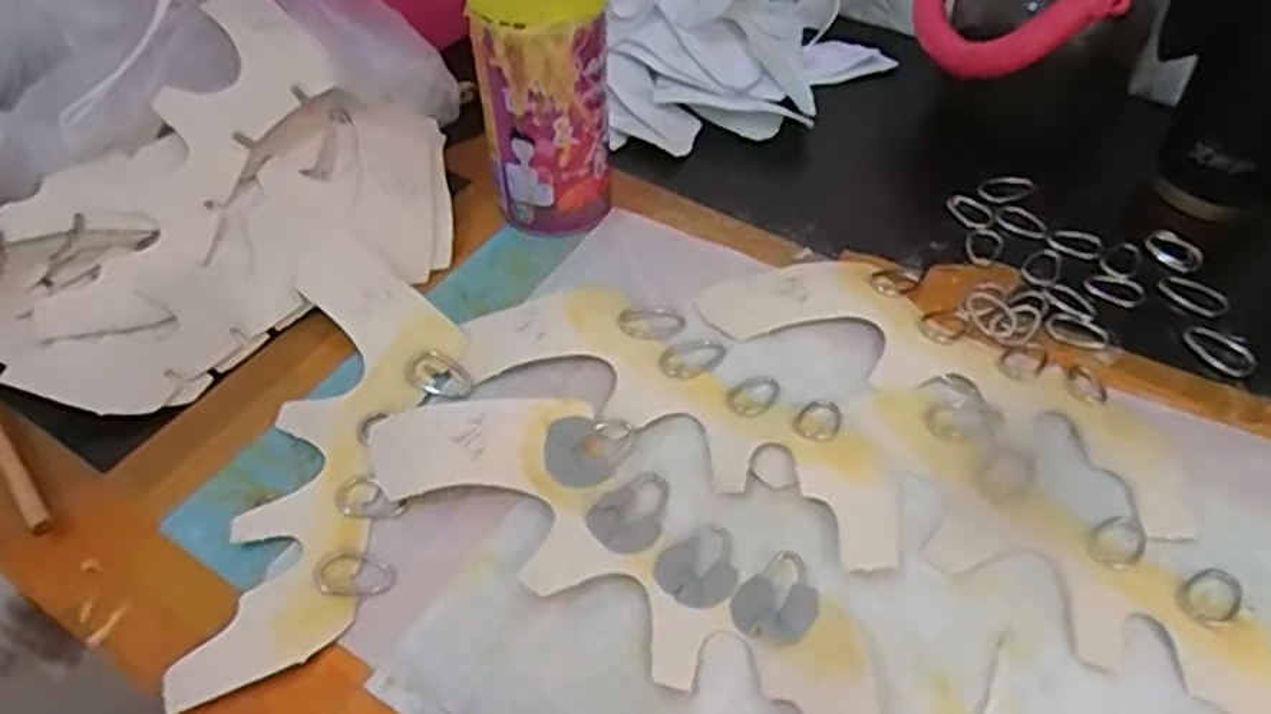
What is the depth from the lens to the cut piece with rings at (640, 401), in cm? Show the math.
Opposite edges: (463, 324), (896, 542)
Physical size across the view: about 21.9 cm
Apparent size = sqrt((896 - 463)^2 + (542 - 324)^2) = 485 px
Focal length: about 880 px
Distance from the camera = focal length * physical size / apparent size = 880 * 21.9 / 485 = 39.7 cm
